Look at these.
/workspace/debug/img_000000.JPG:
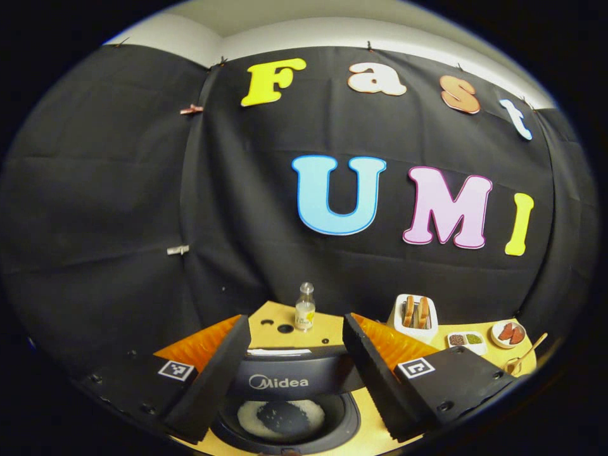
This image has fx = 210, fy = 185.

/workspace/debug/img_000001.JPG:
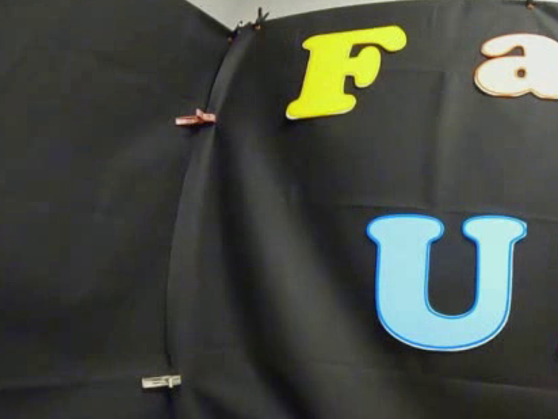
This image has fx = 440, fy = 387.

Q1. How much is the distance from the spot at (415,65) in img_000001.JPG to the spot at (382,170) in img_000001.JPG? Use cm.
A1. 32.6 cm

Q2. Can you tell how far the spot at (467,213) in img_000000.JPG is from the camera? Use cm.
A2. 55.1 cm

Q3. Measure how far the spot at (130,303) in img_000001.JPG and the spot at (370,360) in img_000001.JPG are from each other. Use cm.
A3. 57.9 cm

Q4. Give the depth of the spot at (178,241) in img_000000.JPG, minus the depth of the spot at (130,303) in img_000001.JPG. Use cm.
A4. -19.6 cm

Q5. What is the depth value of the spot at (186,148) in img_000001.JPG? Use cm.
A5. 119.3 cm

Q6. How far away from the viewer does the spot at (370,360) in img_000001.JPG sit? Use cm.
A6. 82.0 cm

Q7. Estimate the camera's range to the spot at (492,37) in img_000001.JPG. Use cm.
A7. 91.2 cm

